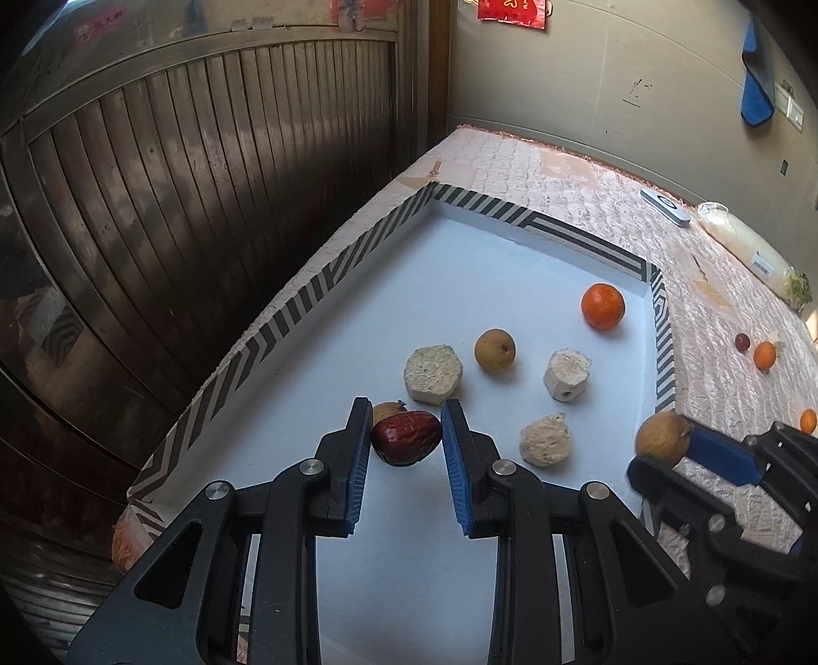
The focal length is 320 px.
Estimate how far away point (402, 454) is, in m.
0.11
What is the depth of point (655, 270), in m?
0.20
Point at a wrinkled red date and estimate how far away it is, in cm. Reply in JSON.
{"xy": [407, 437], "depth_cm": 10.8}
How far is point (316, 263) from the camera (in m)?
0.25
